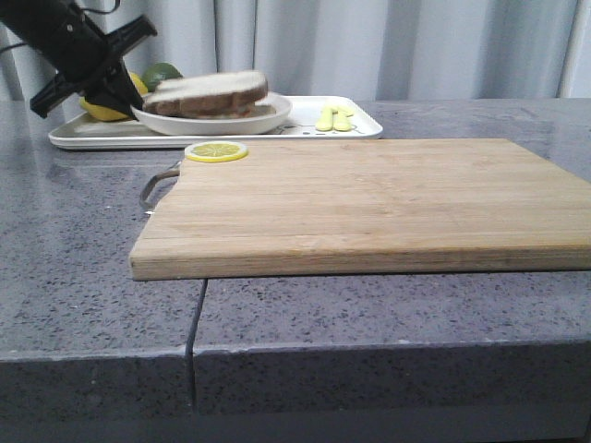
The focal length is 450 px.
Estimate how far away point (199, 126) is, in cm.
48.3
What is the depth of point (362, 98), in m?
0.811
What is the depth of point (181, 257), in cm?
25.0
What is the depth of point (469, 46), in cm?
78.6
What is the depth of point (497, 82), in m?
0.888
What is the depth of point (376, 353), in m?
0.210
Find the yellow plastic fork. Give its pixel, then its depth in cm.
(323, 124), 56.3 cm
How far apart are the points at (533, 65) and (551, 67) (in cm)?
3.0
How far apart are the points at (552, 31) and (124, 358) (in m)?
0.855
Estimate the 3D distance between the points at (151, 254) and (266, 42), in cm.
60.4
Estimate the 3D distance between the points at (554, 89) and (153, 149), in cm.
72.0
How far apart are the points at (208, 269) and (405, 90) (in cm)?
72.9
